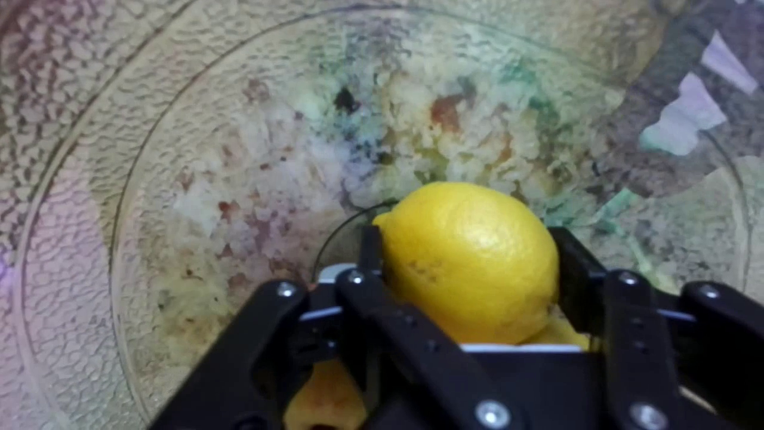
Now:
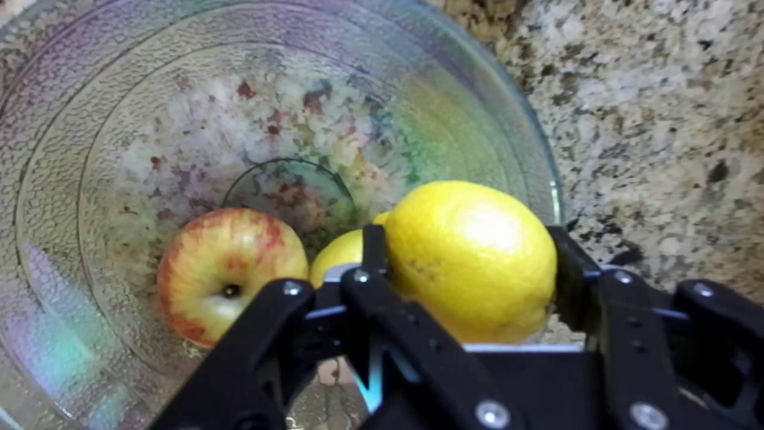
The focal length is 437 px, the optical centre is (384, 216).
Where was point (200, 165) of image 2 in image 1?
[284, 212]
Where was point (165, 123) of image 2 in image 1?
[237, 154]
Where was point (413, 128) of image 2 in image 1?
[610, 147]
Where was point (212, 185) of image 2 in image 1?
[300, 240]
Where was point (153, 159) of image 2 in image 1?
[221, 205]
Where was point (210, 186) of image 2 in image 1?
[298, 241]
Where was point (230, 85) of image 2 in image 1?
[323, 94]
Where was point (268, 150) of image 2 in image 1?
[378, 188]
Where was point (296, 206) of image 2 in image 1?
hidden
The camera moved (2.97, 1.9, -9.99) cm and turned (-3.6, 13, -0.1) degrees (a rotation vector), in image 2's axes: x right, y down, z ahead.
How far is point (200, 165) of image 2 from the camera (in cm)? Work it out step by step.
Match in image 1: (284, 212)
Lens distortion: small
With the camera's turn undone = (284, 212) rotated by (3.6, -13, 0.1) degrees = (171, 183)
Shift in x = 171 − 200 = -29 px
Pixels from centre = 171 − 384 = -213 px
Depth = (focal length × move right − pixels from centre × move ahead) ÷ shift = (437 × 2.97 − (-213) × (-9.99)) ÷ (-29) = (1297.89 − 2127.87) ÷ (-29) = -829.98 ÷ (-29) = 28.6 cm
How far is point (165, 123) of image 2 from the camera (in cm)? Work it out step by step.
Match in image 1: (237, 154)
Lens distortion: small
With the camera's turn undone = (237, 154) rotated by (3.6, -13, 0.1) degrees = (113, 116)
Shift in x = 113 − 165 = -52 px
Pixels from centre = 113 − 384 = -271 px
Depth = (focal length × move right − pixels from centre × move ahead) ÷ shift = (437 × 2.97 − (-271) × (-9.99)) ÷ (-52) = (1297.89 − 2707.29) ÷ (-52) = -1409.4 ÷ (-52) = 27.1 cm
